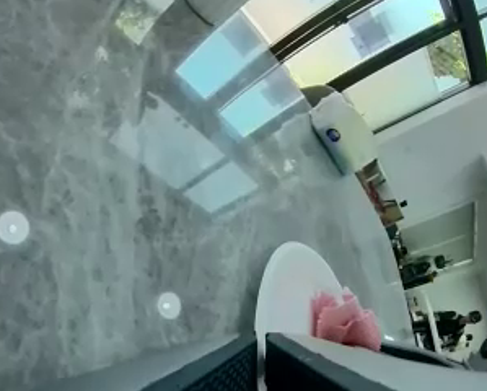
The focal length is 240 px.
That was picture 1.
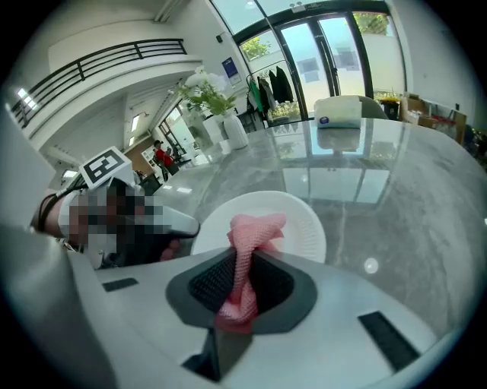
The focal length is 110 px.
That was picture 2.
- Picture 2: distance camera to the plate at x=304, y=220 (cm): 11.9
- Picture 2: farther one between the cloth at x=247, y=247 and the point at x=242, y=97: point at x=242, y=97
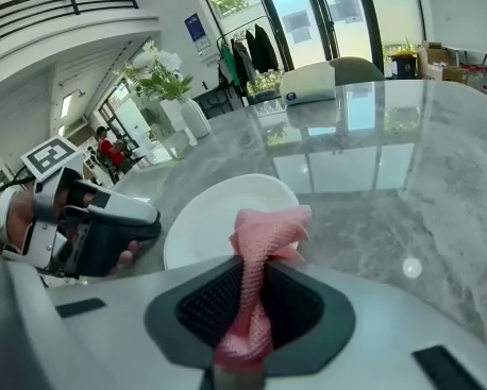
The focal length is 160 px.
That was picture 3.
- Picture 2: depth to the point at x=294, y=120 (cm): 250.1
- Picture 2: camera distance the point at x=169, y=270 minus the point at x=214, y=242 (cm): -9.0
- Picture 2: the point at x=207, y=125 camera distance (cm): 290.4
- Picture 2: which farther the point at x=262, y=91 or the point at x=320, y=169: point at x=262, y=91
